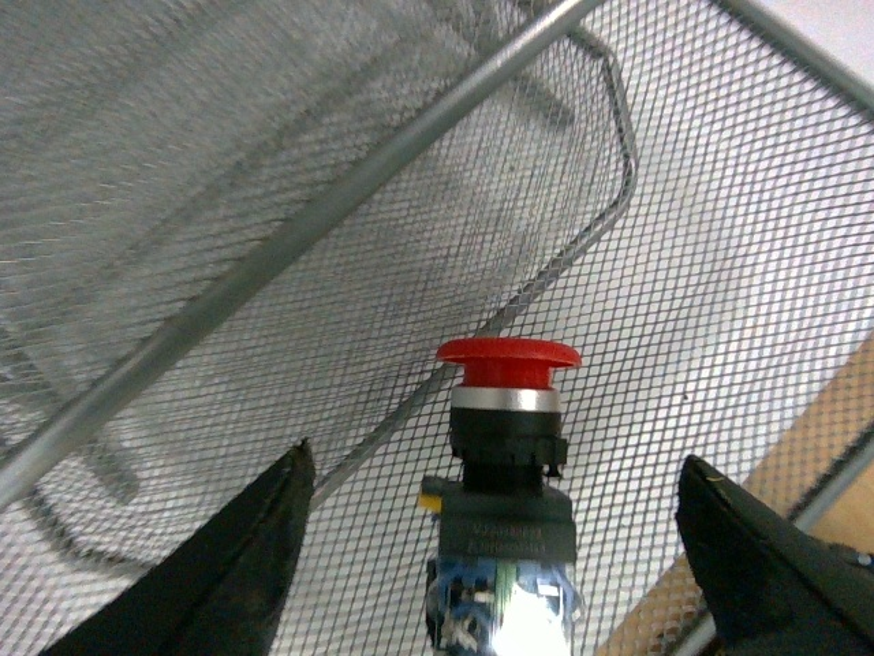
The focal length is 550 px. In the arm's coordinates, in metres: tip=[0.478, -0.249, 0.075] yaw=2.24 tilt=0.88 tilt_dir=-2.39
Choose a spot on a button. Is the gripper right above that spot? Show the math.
Button: at (505, 466)
Where the gripper would land: (484, 467)
Offset right in the image ≈ 0.005 m
Offset up in the image ≈ 0.000 m
Image right, in the arm's axes = (cos(yaw), sin(yaw)) = (cos(2.24), sin(2.24)) = (-0.620, 0.784)
Image up, in the arm's axes = (-sin(yaw), cos(yaw)) = (-0.784, -0.620)
Move = offset right × image right + offset up × image up = 0.005 × (-0.620, 0.784) + 0.000 × (-0.784, -0.620) = (-0.003, 0.004) m
New position = tip + move = (0.478, -0.249) + (-0.003, 0.004) = (0.475, -0.245) m
Length of the move = √((-0.003)² + 0.004²) = 0.005 m
Lined up (within 0.02 m)? 0.005 < 0.02, so yes
